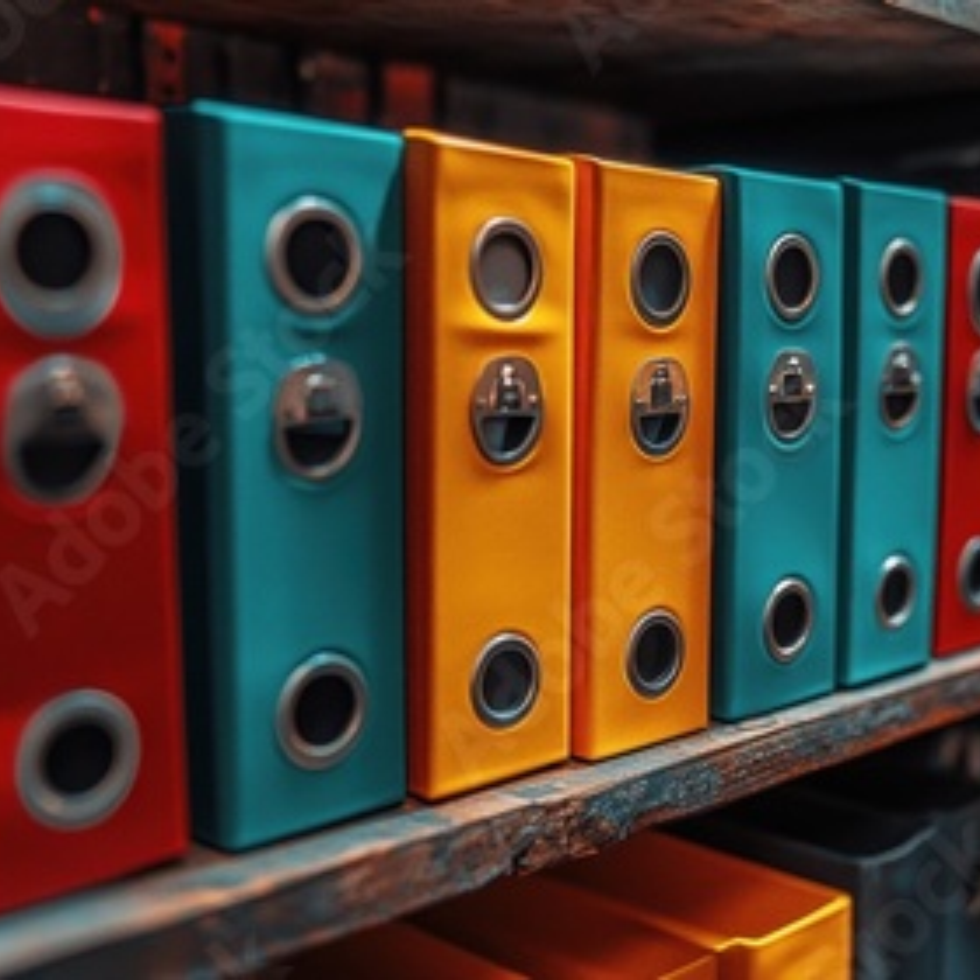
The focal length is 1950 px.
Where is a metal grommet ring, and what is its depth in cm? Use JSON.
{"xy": [54, 257], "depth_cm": 75.5}
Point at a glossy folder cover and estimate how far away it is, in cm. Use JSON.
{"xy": [40, 495], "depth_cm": 74.1}
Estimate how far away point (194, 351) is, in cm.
80.5
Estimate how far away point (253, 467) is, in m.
0.810
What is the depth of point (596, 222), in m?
0.936
